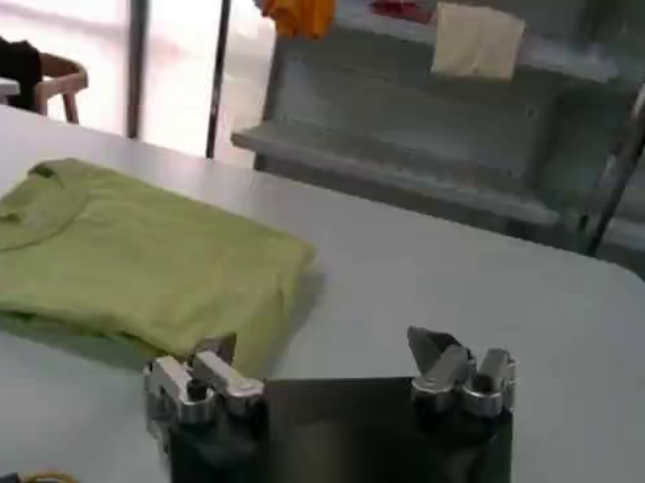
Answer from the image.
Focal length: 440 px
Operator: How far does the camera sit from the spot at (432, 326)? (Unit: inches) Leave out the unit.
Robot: 14.2
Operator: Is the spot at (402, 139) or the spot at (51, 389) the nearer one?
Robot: spot at (51, 389)
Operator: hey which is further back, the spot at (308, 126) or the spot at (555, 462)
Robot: spot at (308, 126)
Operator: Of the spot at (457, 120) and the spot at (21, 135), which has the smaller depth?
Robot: spot at (21, 135)
